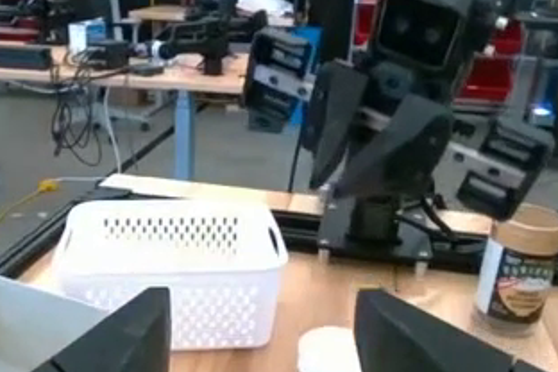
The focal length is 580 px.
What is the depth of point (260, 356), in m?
0.500
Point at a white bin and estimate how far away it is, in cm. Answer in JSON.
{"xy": [0, 326], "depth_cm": 47.0}
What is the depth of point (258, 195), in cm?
84.0
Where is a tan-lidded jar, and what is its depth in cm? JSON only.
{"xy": [524, 240], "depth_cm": 50.4}
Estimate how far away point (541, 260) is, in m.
0.506
